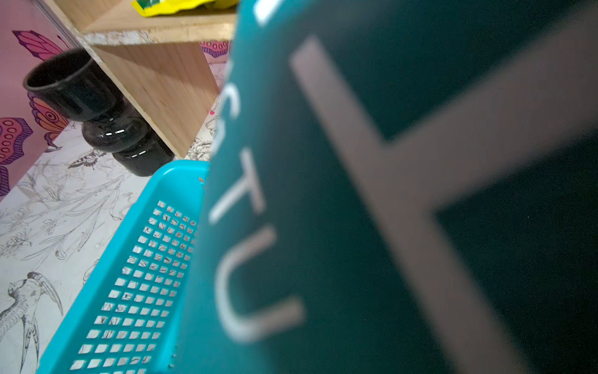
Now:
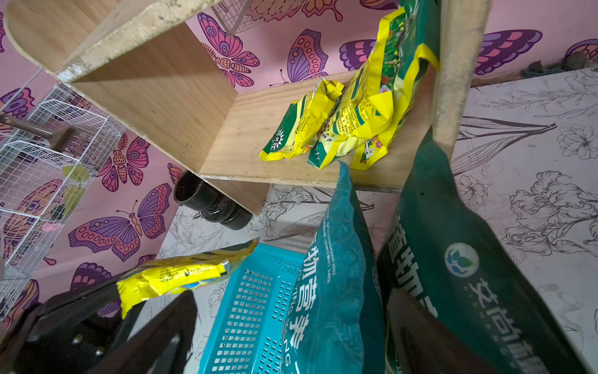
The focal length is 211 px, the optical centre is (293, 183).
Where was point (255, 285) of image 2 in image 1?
[173, 229]
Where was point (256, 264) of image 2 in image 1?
[178, 197]
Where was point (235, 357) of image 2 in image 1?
[127, 342]
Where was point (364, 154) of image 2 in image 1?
out of view
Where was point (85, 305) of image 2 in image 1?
out of view
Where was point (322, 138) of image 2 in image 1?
out of view
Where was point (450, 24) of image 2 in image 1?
out of view
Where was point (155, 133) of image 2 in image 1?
out of view
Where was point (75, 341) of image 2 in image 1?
out of view
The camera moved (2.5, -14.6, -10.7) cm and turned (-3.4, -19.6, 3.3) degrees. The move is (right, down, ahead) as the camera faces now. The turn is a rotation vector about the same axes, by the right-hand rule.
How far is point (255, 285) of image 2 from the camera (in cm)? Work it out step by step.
Match in image 1: (173, 229)
Lens distortion: small, but non-square pixels can throw off triangulation
Estimated depth: about 42.0 cm
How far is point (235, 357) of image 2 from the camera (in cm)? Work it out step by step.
Match in image 1: (127, 342)
Lens distortion: small, but non-square pixels can throw off triangulation
Estimated depth: about 38.0 cm
